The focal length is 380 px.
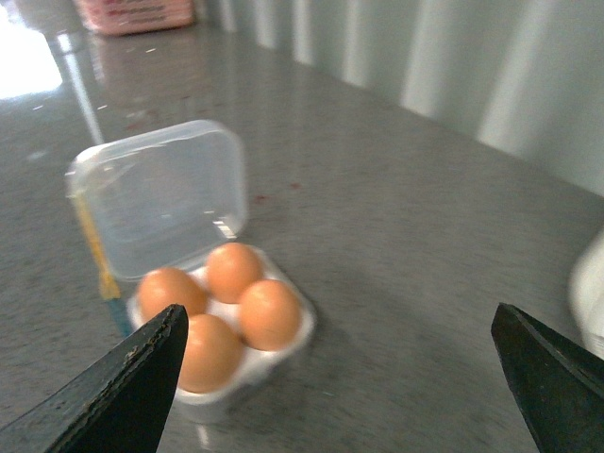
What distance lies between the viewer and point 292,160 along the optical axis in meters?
0.481

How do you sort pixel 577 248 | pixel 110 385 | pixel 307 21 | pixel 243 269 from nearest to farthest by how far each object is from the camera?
pixel 110 385 < pixel 243 269 < pixel 577 248 < pixel 307 21

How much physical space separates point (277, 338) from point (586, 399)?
17.4 centimetres

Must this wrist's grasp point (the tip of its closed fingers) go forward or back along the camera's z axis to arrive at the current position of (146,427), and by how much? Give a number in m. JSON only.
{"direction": "back", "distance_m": 0.019}

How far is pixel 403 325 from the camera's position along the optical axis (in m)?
0.290

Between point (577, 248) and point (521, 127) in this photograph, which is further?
point (521, 127)

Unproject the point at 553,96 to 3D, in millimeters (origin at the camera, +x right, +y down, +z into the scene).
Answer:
(304, -163, 452)

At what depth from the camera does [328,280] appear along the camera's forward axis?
32.3cm

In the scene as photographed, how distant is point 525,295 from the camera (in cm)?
31.3

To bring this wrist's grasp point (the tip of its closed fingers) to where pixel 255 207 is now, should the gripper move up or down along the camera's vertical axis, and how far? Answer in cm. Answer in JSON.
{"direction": "up", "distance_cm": 4.8}

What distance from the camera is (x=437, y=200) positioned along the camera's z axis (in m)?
0.424

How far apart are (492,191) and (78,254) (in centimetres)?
44.2

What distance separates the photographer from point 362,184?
0.443 m

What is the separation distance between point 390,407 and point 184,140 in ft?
0.694

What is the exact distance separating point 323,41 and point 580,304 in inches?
25.02

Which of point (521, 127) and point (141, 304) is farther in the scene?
point (521, 127)

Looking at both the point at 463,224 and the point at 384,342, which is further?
the point at 463,224

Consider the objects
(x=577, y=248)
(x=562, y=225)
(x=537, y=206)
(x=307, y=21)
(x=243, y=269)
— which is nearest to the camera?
(x=243, y=269)

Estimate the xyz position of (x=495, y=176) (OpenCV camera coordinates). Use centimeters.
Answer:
(24.2, -6.9, 46.8)

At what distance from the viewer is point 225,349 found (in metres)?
0.210

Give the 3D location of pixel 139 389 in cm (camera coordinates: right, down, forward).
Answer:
(-3.4, 3.3, 7.7)

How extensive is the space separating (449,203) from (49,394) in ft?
1.302

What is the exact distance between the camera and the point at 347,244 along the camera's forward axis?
0.360 m

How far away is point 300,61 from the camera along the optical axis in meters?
0.799

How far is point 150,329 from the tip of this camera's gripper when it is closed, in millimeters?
45

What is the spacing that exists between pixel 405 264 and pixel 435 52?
0.386 m

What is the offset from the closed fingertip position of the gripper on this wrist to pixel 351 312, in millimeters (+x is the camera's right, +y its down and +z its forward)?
(31, 42, 198)
